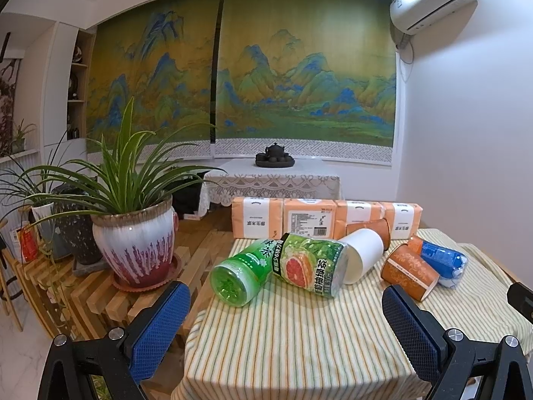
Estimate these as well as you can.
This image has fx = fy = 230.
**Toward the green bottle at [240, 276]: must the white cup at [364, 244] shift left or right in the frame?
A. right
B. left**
B

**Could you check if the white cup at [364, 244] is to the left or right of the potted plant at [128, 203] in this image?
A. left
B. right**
B

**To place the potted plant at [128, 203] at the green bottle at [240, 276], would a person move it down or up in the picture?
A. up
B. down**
B

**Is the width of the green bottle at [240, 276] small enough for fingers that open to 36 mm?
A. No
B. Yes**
A

